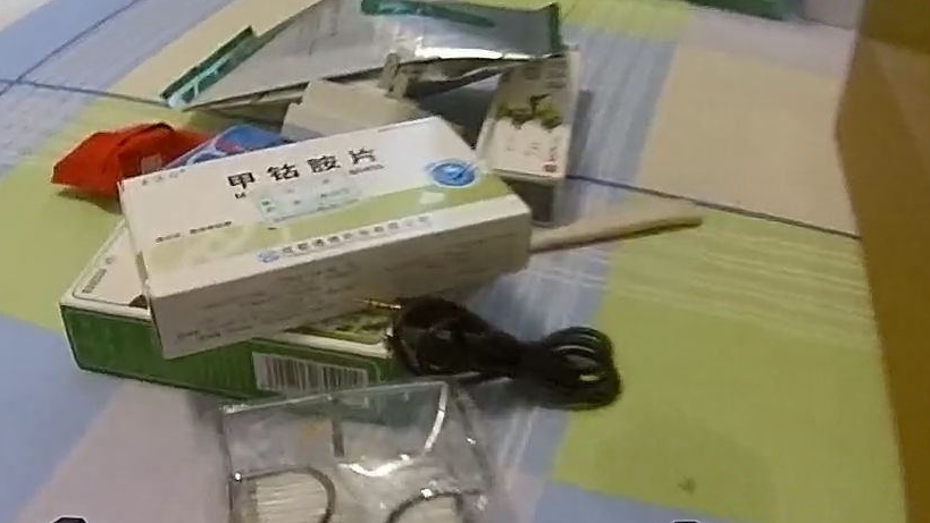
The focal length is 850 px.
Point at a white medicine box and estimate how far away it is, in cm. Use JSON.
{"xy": [324, 233], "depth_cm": 24.8}
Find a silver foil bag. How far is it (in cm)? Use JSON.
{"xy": [380, 51], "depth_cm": 35.2}
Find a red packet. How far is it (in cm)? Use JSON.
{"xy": [114, 153], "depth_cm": 36.2}
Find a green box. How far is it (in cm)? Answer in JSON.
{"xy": [244, 352], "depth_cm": 25.9}
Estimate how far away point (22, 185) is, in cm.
38.6
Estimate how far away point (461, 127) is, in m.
0.36
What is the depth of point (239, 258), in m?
0.24
